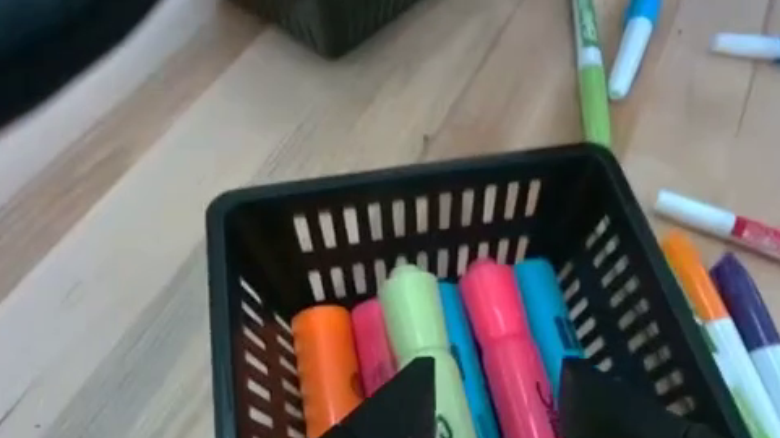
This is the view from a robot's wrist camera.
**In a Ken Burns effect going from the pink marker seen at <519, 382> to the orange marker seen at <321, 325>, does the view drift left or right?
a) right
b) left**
b)

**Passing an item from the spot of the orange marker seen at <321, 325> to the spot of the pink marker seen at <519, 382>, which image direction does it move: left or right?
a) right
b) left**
a)

